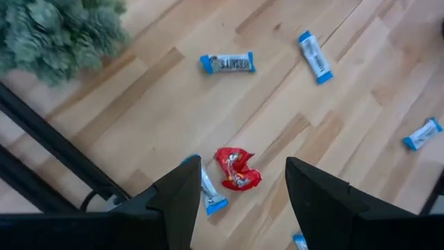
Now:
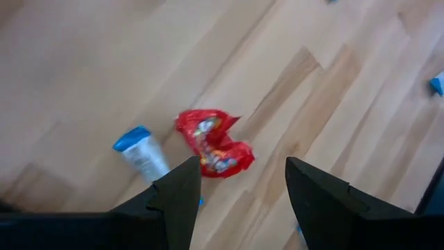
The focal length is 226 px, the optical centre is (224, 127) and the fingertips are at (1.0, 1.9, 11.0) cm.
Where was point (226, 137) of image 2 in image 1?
[245, 166]
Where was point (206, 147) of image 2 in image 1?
[232, 170]
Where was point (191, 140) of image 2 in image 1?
[223, 165]
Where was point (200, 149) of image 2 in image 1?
[228, 171]
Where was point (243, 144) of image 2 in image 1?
[256, 171]
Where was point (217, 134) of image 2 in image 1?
[239, 163]
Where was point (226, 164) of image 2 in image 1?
[243, 182]
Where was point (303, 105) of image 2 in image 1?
[299, 149]
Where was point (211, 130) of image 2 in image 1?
[236, 161]
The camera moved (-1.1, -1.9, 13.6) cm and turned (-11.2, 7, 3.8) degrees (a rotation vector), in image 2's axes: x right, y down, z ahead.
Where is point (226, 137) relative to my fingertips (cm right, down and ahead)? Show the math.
In image 1: (245, 166)
Lens distortion: small, but the shift is too small to rely on once the turn is undone
Estimated depth ≈ 21.4 cm
Right of the camera = (x - centre x) · depth / focal length = (226 - 224) · 21.4 / 226 = 0.2 cm
Down from the camera = (y - centre y) · depth / focal length = (137 - 127) · 21.4 / 226 = 0.9 cm
Offset = (right, down, depth) - fingertips = (0.2, 0.9, 21.4) - (1.0, 1.9, 11.0) = (-0.8, -1.0, 10.4) cm
Would closing now pinch that exact spot? no
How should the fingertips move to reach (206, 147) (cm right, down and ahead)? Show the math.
In image 1: (232, 170)
Lens distortion: small
Without the rotation = (232, 170) rotated by (11.2, -7, -3.8) degrees = (206, 126)
Shift in y = 126 - 147 = -21 px
Pixels from centre = 126 - 127 = -1 px
Depth = (focal length · move down - pixels from centre · move ahead) / shift = (226 · (-1.9) - (-1) · 13.6) / (-21) = (-429.4 - (-13.6)) / (-21) = -415.8 / (-21) = 19.8 cm
Right of the camera = (x - centre x) · depth / focal length = (206 - 224) · 19.8 / 226 = -1.6 cm
Down from the camera = (y - centre y) · depth / focal length = (147 - 127) · 19.8 / 226 = 1.8 cm
Offset = (right, down, depth) - fingertips = (-1.6, 1.8, 19.8) - (1.0, 1.9, 11.0) = (-2.6, -0.1, 8.8) cm
Would closing now pinch that exact spot? no
